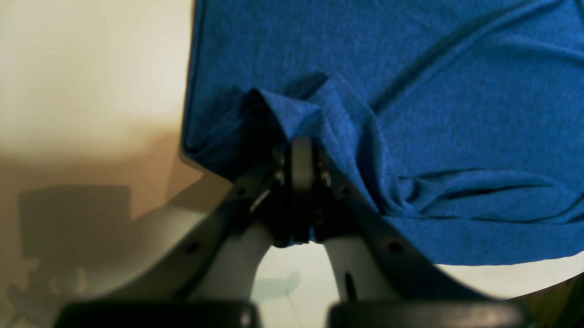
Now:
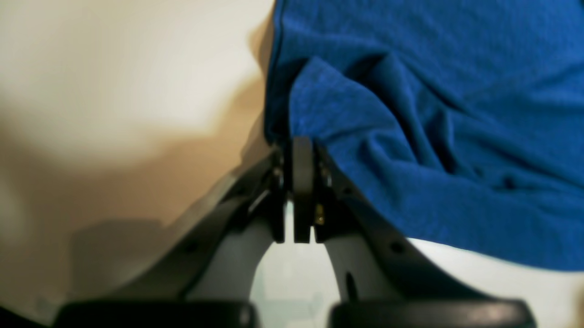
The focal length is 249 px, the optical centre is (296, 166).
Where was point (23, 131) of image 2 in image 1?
out of view
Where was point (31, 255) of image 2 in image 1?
out of view
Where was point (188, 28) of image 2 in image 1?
out of view
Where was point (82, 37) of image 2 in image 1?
out of view
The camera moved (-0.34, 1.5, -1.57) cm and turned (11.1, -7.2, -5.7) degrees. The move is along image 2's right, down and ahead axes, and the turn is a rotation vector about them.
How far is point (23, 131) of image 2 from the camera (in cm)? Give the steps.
In image 1: out of view, so can't triangulate
Estimated depth ≈ 13.9 cm
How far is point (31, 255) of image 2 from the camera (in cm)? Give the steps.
In image 1: out of view, so can't triangulate
Estimated depth ≈ 13.9 cm
